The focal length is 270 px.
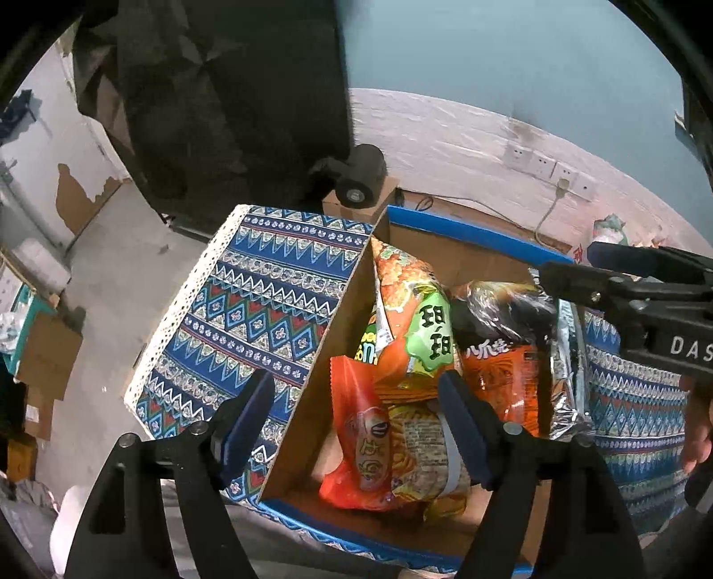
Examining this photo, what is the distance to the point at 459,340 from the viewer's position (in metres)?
0.229

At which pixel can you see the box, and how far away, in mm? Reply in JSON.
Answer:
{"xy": [311, 401], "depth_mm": 210}

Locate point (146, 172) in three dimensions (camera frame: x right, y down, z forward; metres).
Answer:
(-0.507, -0.312, 0.467)

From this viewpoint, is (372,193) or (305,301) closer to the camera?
(305,301)

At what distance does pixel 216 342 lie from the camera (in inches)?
13.37

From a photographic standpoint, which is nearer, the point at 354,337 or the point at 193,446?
the point at 193,446

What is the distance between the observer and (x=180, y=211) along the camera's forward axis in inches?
30.15

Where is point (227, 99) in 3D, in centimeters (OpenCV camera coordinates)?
(-22.8, -36.2, 35.2)

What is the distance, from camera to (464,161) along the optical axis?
748 mm

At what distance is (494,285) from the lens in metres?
0.214

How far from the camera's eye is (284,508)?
154 mm

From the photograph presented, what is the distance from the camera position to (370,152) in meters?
0.808

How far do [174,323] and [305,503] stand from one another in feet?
1.021

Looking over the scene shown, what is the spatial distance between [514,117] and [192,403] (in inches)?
37.66

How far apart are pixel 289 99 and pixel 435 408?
65.3cm

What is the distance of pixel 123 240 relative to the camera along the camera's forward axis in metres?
1.062

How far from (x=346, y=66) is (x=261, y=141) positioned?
0.424 metres

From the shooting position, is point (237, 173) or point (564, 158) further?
point (564, 158)
